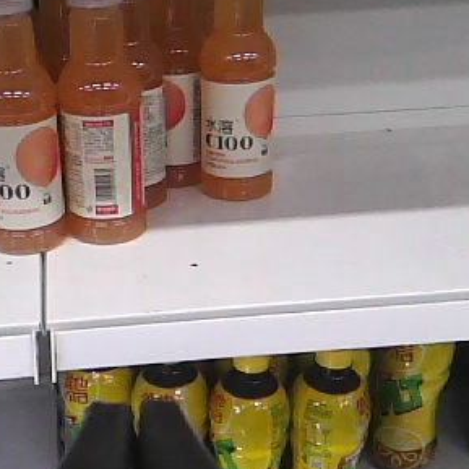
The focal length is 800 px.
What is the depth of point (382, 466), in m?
0.805
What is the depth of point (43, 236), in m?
0.619
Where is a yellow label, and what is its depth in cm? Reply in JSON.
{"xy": [328, 422], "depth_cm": 66.4}
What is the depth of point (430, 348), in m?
0.732
